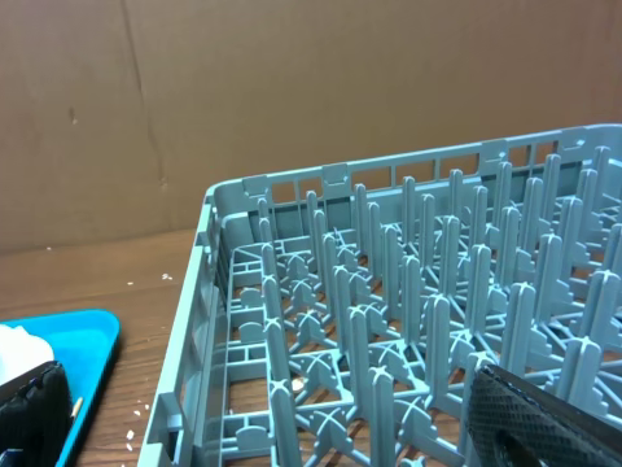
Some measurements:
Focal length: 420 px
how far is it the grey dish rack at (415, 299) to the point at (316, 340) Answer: 0.091 m
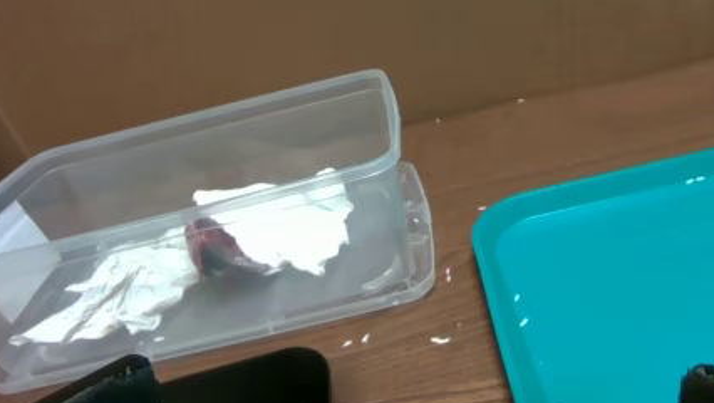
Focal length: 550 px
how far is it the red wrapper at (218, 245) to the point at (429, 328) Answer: 0.143 m
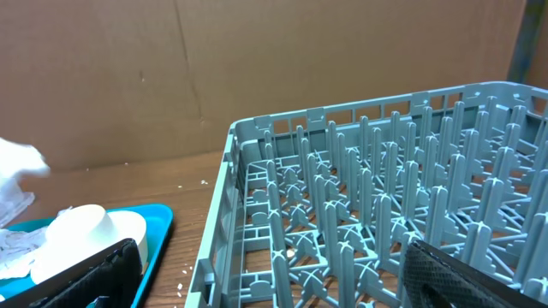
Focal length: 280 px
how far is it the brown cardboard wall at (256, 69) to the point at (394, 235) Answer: 0.408 m
